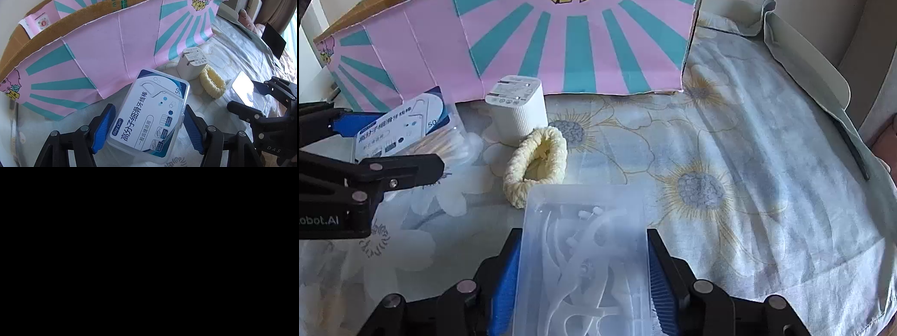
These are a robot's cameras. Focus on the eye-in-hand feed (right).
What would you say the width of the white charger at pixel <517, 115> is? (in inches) The white charger at pixel <517, 115>: about 1.3 inches.
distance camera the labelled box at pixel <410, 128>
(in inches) The depth is 5.4 inches.
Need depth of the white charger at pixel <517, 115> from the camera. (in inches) The white charger at pixel <517, 115> sits about 5.5 inches away.
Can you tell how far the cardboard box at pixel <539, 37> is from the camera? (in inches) Around 5.9 inches.
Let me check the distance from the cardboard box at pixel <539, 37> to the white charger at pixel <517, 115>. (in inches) Straight line: 2.1 inches.
